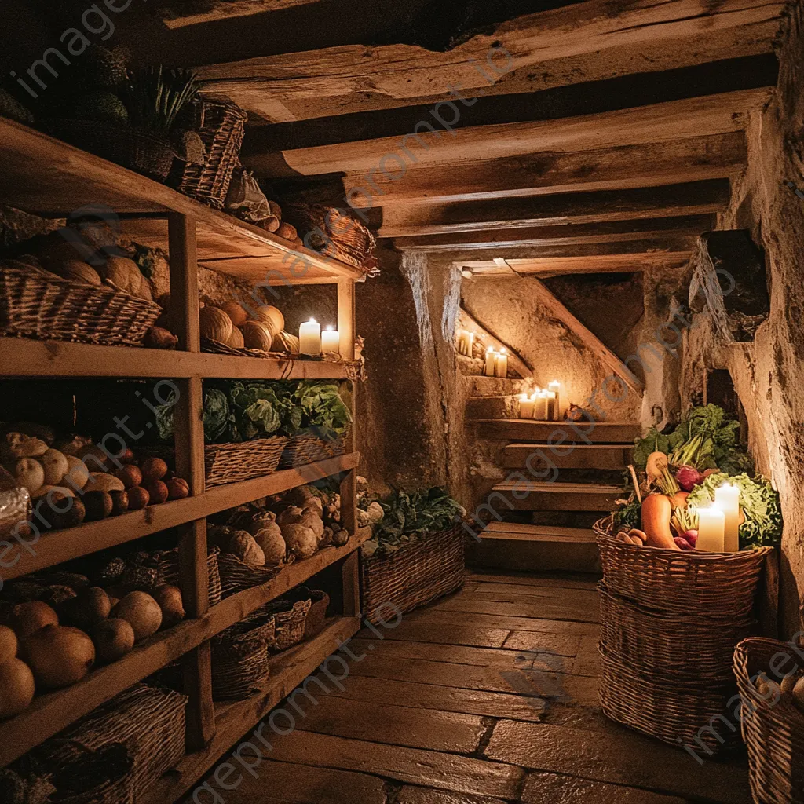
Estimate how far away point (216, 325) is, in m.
2.576
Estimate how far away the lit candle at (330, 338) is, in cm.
349.4
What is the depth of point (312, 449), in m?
3.222
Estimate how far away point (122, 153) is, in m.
1.926
